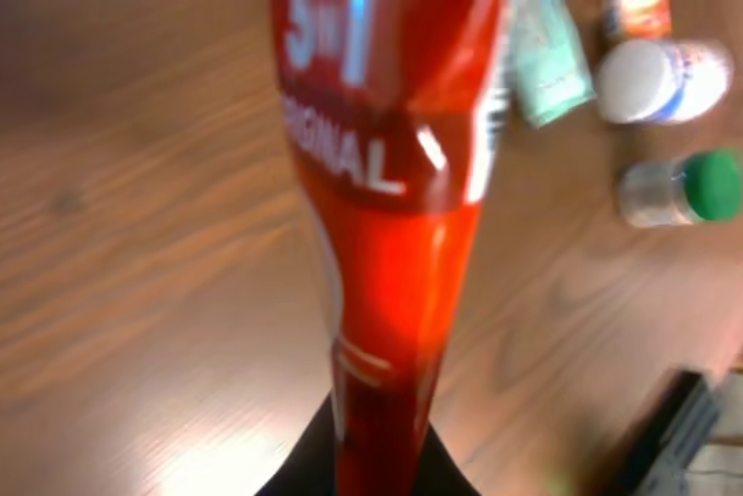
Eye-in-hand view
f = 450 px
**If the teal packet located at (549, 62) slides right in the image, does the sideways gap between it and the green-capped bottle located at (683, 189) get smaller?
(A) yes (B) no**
A

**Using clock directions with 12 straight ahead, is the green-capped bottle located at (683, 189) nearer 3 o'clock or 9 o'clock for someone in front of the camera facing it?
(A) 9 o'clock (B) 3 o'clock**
A

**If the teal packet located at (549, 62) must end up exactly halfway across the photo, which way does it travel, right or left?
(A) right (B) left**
B

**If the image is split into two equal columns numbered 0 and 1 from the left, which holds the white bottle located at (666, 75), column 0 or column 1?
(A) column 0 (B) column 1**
B

